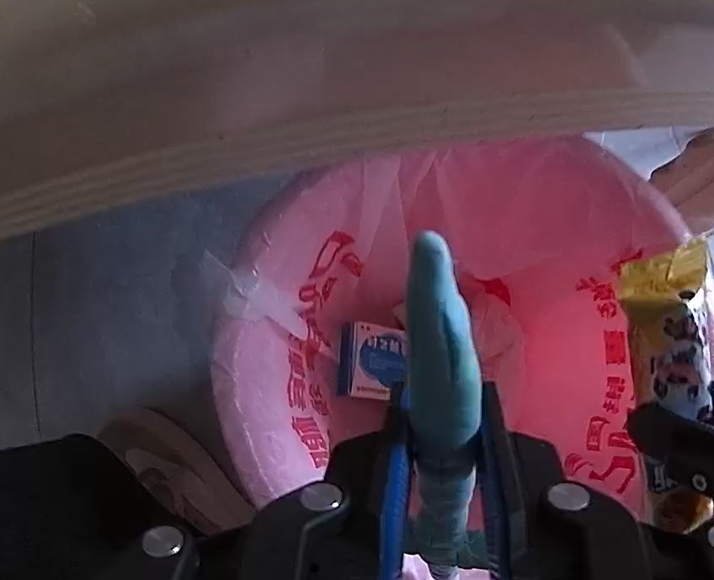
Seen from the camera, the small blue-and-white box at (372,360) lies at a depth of 423mm.
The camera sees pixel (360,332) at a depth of 424mm.
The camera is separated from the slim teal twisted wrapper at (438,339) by 91mm.
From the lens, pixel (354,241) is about 328mm away.
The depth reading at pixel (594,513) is 68mm.
